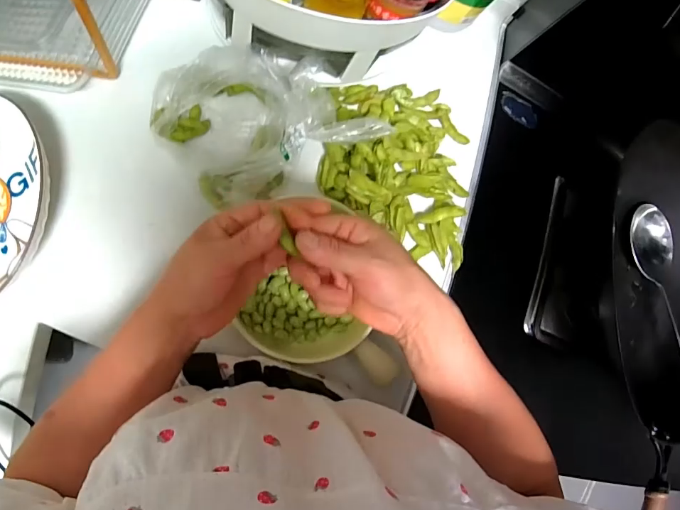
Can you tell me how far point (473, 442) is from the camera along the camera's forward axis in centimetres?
29.6

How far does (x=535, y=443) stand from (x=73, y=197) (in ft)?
1.594

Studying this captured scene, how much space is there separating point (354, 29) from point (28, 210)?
0.367 m

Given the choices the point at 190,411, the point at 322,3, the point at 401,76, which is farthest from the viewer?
the point at 401,76

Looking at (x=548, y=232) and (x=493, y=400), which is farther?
(x=548, y=232)

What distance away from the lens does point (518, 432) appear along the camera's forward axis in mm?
291

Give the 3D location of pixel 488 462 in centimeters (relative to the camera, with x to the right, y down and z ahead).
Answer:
(11.6, 15.3, 29.0)

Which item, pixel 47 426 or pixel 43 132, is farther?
pixel 43 132

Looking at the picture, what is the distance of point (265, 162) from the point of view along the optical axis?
0.406 metres

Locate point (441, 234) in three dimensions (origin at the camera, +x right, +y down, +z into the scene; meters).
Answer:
(0.112, -0.023, 0.472)

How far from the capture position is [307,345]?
42.6cm

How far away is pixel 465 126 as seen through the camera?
19.91 inches

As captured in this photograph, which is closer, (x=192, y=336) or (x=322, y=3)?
(x=192, y=336)

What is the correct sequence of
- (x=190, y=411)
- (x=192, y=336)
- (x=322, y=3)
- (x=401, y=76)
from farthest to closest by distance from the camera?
(x=401, y=76) → (x=322, y=3) → (x=192, y=336) → (x=190, y=411)

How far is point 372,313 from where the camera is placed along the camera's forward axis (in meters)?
0.315

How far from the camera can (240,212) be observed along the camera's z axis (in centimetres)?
29.7

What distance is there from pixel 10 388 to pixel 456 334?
0.441 meters

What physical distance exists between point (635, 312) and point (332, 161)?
0.420m

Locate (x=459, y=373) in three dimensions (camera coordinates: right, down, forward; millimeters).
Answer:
(89, 86, 307)

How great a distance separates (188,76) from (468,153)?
329 millimetres

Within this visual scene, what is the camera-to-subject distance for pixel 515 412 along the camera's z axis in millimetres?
300

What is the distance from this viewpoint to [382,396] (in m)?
0.440

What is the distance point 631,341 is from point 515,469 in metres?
0.300
